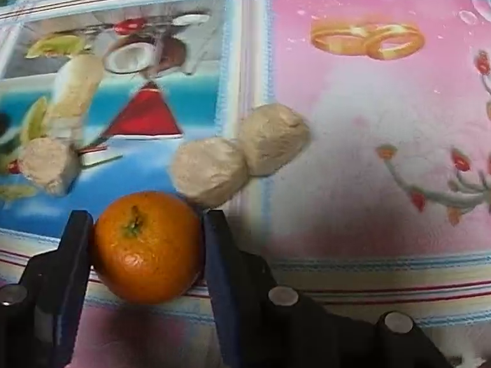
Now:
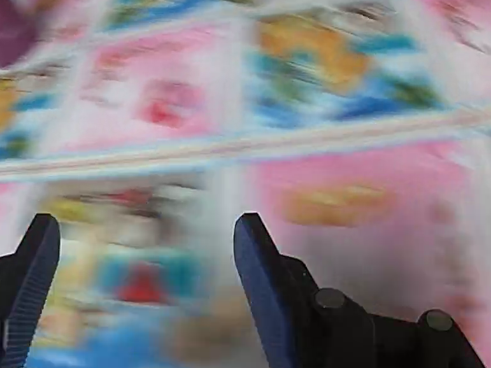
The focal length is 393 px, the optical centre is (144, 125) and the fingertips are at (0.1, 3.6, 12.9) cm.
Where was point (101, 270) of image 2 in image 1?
[98, 103]
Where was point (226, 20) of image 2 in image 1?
out of view
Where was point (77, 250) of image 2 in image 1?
[70, 83]
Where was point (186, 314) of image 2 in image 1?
[199, 143]
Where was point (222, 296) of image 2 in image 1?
[242, 121]
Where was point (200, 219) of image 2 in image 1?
[212, 43]
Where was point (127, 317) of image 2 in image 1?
[129, 152]
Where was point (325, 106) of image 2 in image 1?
out of view
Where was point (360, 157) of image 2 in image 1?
out of view
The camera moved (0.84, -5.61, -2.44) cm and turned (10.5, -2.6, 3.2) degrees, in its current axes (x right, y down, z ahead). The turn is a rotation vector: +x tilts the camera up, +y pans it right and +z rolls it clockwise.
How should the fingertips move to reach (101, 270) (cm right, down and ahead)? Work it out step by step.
Match in image 1: (98, 103)
Lens distortion: too large to triangulate
Estimated depth ≈ 20.1 cm
Right of the camera ≈ -2.3 cm
Down from the camera ≈ 7.9 cm
From the fingertips = (right, down, depth) - fingertips = (-2.3, 7.9, 20.1) - (0.1, 3.6, 12.9) = (-2.4, 4.3, 7.2) cm
Would the fingertips close on that exact spot? no
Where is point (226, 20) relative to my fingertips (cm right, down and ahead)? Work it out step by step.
Match in image 1: out of view, so can't triangulate
Estimated depth ≈ 31.4 cm
Right of the camera ≈ 6.8 cm
Down from the camera ≈ -8.7 cm
From the fingertips = (right, down, depth) - fingertips = (6.8, -8.7, 31.4) - (0.1, 3.6, 12.9) = (6.7, -12.3, 18.5) cm
Would the fingertips close on that exact spot? no
